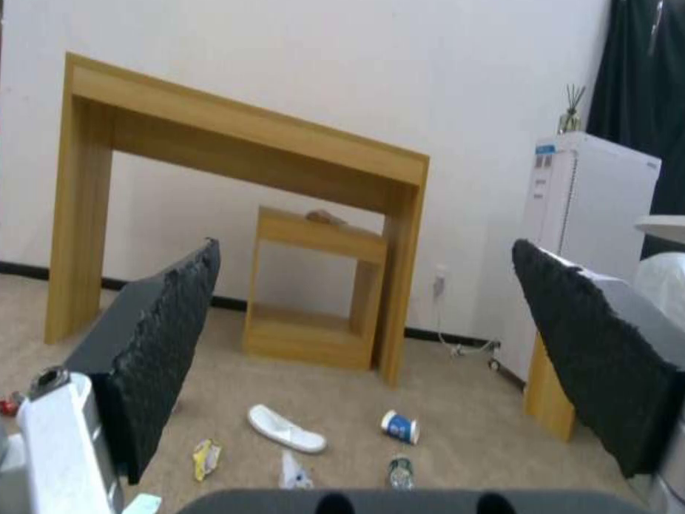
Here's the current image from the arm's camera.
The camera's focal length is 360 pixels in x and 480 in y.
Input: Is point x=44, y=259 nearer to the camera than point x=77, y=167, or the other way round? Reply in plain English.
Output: point x=77, y=167
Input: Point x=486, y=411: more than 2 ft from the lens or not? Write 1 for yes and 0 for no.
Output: 1
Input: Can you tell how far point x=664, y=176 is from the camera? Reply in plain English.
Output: Somewhere near 8.3 ft.
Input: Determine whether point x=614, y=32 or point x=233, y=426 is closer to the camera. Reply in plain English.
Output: Point x=233, y=426 is closer to the camera.
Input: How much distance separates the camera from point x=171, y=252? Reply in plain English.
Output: It's 6.2 ft away.
